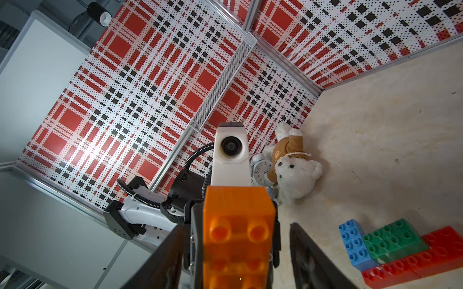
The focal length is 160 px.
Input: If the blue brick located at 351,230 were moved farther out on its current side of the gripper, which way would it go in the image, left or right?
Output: right
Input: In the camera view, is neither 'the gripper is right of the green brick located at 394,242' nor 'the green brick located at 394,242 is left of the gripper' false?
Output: no
